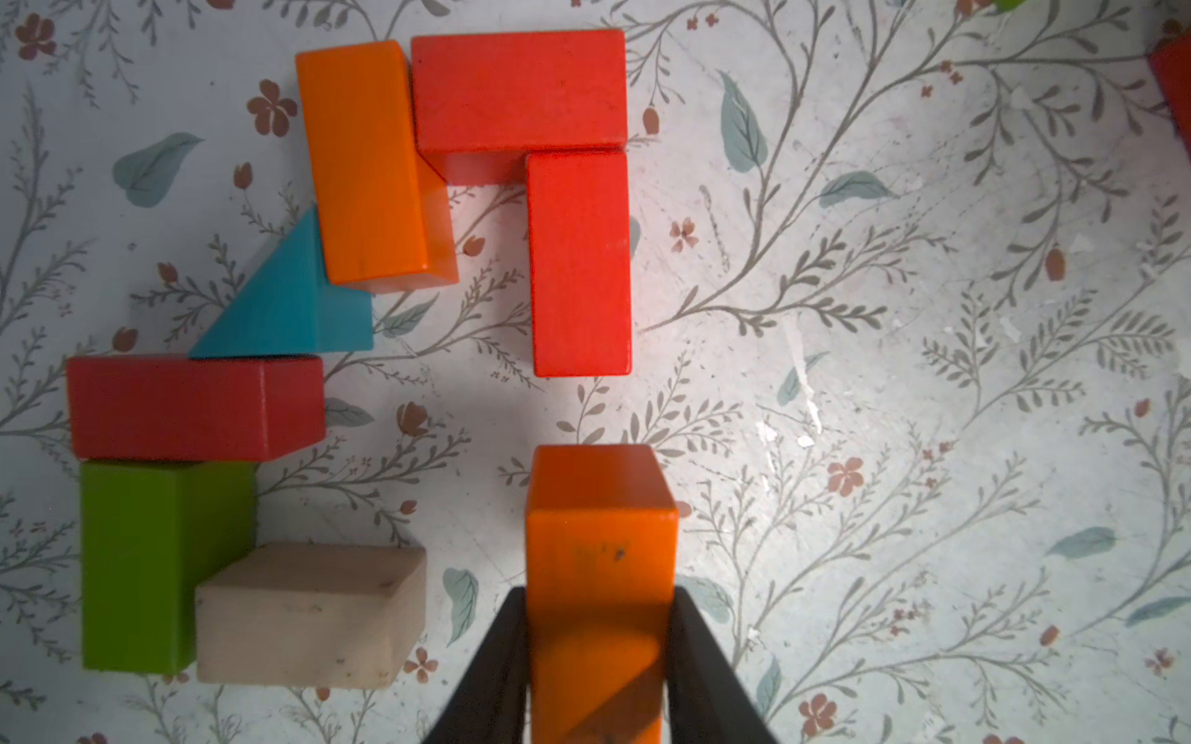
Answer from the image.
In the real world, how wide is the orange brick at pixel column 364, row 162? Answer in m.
roughly 0.030 meters
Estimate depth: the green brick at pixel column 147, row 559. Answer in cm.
roughly 12.3 centimeters
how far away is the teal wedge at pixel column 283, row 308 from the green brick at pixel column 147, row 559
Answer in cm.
roughly 8.2 centimeters
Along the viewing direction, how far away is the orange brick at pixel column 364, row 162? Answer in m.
roughly 0.117 meters
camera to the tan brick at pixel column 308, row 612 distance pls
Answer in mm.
roughly 126 millimeters
